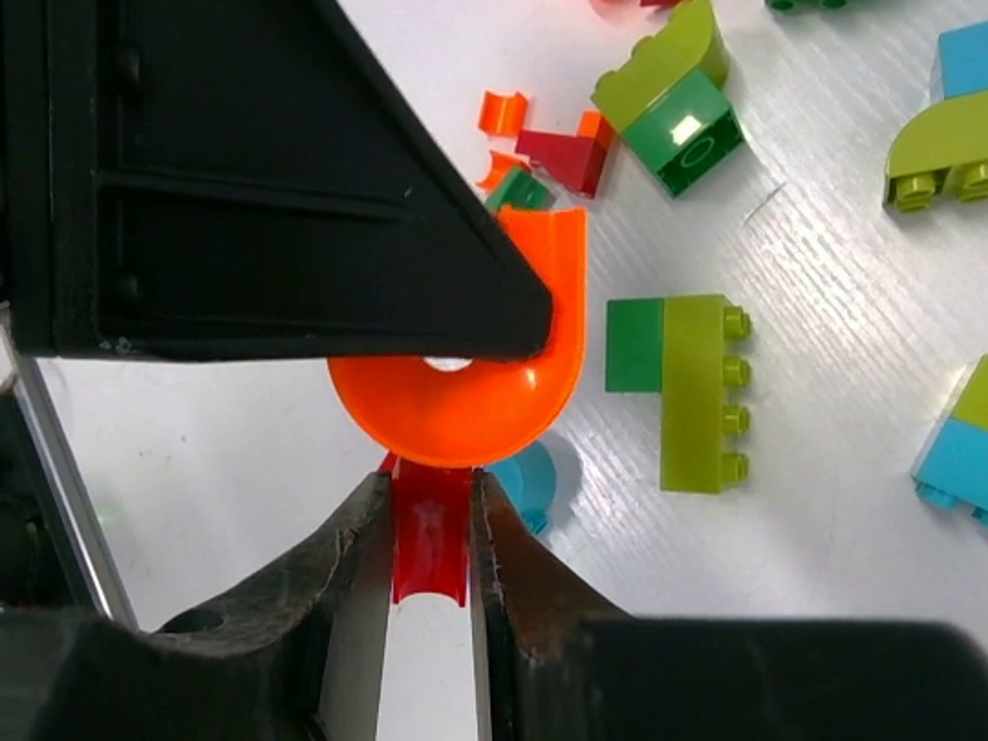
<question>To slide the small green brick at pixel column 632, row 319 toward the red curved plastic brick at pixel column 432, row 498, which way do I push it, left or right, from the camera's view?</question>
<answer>left</answer>
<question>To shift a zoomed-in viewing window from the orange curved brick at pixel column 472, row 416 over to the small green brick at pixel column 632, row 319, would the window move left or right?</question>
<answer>right</answer>
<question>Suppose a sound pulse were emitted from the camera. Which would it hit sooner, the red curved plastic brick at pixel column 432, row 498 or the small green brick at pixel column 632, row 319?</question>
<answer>the red curved plastic brick</answer>
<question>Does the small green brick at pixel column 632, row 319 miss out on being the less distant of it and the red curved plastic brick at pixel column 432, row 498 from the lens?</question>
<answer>yes</answer>
